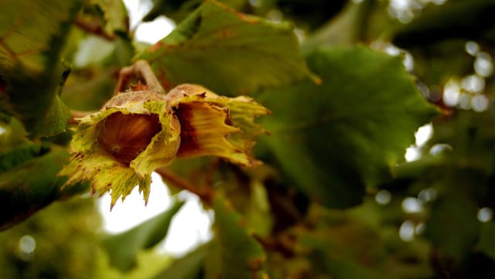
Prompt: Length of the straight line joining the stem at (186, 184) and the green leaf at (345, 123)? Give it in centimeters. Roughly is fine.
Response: about 6 cm

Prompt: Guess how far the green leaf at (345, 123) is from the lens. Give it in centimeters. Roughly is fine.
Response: about 27 cm

